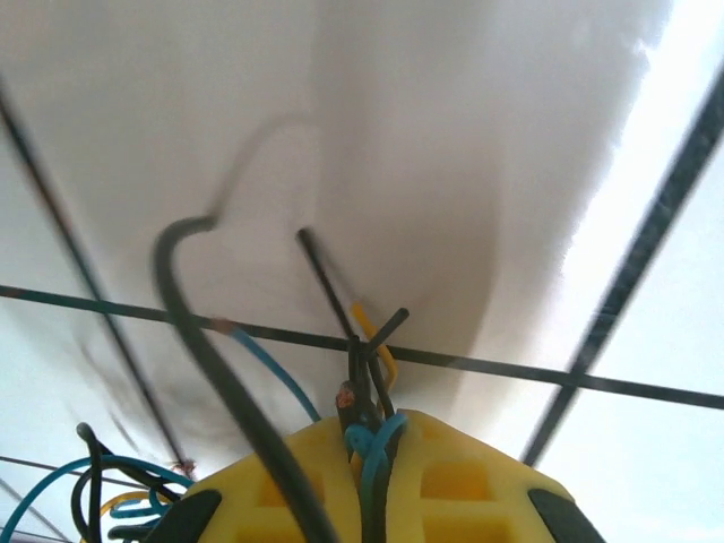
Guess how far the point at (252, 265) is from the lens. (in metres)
Approx. 0.082 m.
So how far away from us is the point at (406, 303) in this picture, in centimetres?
Approx. 8.1 cm.
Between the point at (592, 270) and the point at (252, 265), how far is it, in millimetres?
Approx. 57 mm.
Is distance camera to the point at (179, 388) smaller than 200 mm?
Yes.
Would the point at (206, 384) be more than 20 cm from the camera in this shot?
No.
